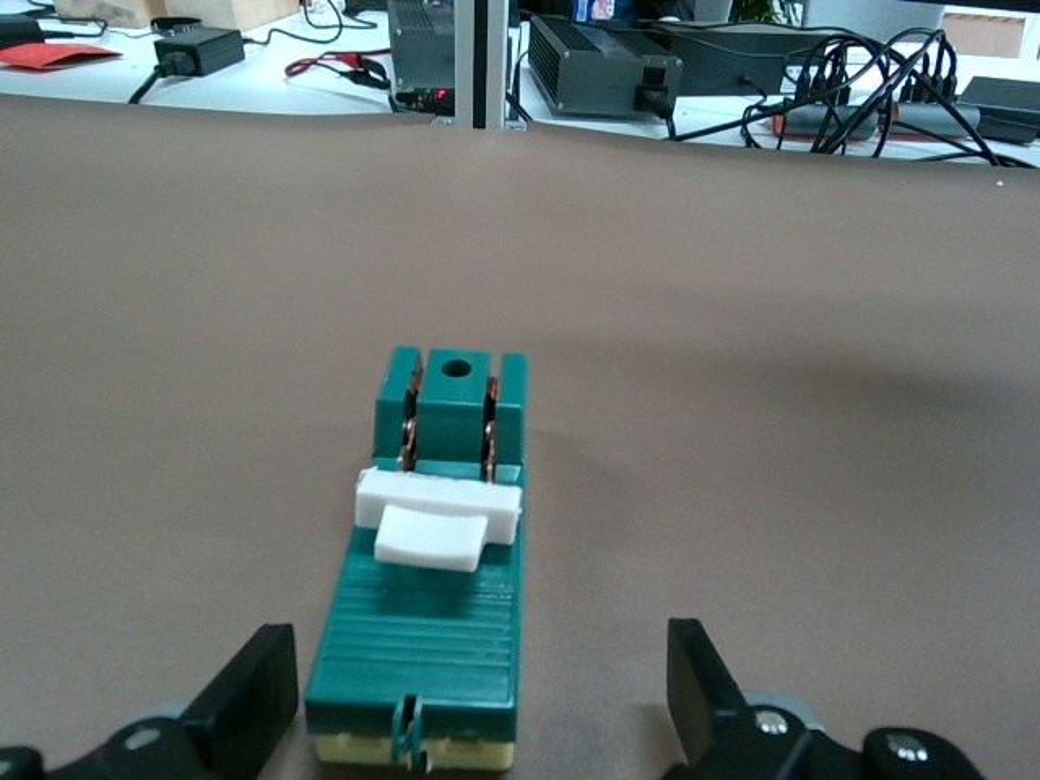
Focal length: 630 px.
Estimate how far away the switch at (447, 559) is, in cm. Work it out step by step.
Physical size ~ 4.0 cm
Endpoints: (345, 554), (522, 563)
Size in the image = sqrt((522 - 345)**2 + (563 - 554)**2) = 177 px
Depth = focal length * physical size / size in the image = 630 * 4.0 / 177 = 14.2 cm
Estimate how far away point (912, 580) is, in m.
0.188
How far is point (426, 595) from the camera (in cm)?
13.7
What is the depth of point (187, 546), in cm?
18.2
